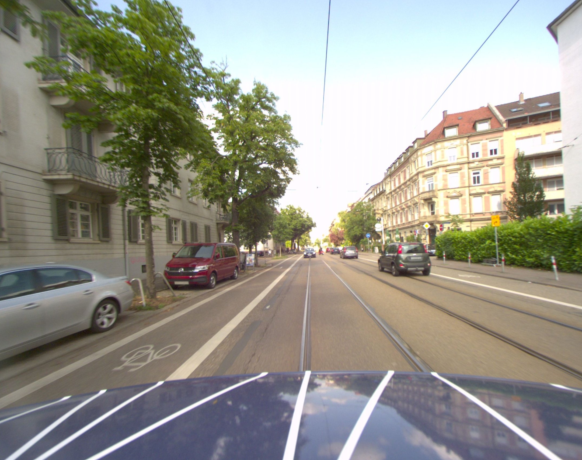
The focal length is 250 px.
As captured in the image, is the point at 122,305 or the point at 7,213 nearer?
the point at 122,305

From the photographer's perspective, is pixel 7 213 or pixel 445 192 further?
pixel 445 192

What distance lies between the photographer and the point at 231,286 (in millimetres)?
12146

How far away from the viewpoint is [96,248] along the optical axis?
11425 millimetres

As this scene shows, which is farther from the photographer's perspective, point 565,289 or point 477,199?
point 477,199

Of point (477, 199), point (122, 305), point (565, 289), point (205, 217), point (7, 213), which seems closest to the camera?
point (122, 305)

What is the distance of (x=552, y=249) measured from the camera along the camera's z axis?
997cm

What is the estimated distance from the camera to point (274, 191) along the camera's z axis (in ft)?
54.8

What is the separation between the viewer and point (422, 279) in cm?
1037

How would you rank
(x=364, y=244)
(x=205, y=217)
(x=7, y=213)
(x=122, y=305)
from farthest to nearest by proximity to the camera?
(x=364, y=244), (x=205, y=217), (x=7, y=213), (x=122, y=305)

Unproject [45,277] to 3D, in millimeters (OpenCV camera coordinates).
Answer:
(-4132, 828, 4455)

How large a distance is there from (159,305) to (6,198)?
581 centimetres

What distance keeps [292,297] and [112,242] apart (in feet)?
31.6

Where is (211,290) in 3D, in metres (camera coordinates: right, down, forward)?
(-3.21, 2.52, 10.18)

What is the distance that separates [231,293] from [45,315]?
6120 mm

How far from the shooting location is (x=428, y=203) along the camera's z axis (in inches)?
1368

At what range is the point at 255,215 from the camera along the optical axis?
23.4 m

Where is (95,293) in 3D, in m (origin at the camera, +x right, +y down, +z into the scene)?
(-3.84, 1.29, 5.10)

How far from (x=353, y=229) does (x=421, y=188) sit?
66.0 feet

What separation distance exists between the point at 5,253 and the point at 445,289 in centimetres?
1425

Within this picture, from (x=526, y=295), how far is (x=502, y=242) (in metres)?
7.83

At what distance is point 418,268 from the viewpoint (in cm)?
926

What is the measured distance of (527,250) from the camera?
11.3 meters
